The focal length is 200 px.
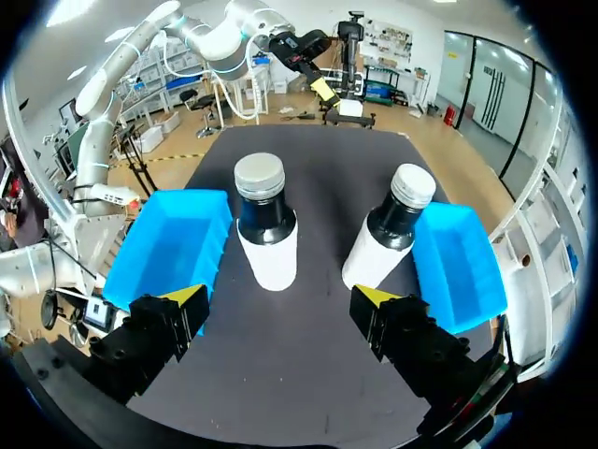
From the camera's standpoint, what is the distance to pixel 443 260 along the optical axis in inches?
11.33

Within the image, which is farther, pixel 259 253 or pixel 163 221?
pixel 163 221

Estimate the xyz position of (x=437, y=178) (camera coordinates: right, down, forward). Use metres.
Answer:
(1.595, -0.434, 1.633)

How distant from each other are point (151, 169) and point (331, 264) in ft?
7.537

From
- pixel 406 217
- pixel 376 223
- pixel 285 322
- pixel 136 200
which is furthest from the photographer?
pixel 136 200

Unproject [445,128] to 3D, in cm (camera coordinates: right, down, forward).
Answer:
(290.0, -166.8, 249.4)

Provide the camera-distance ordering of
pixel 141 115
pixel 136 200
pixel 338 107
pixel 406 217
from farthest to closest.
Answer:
pixel 141 115 > pixel 338 107 > pixel 136 200 > pixel 406 217

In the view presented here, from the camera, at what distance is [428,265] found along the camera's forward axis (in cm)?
25.0

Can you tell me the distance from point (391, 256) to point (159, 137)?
2.992m

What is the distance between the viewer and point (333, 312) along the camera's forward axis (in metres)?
0.254

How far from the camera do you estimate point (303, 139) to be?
55.9cm

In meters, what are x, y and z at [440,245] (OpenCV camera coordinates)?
(0.306, 0.054, 0.308)

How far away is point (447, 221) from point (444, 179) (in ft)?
6.391

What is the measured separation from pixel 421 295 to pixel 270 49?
1.767ft

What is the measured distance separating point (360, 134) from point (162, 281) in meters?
0.679

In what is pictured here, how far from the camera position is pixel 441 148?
6.652ft

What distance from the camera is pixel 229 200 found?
40.0 centimetres

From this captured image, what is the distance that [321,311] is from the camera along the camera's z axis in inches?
10.13

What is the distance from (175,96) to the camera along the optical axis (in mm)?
3190

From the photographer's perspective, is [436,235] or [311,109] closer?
[436,235]

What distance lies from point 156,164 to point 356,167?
2.272 m

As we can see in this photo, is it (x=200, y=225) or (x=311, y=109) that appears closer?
(x=200, y=225)

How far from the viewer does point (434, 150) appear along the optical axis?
6.498 ft
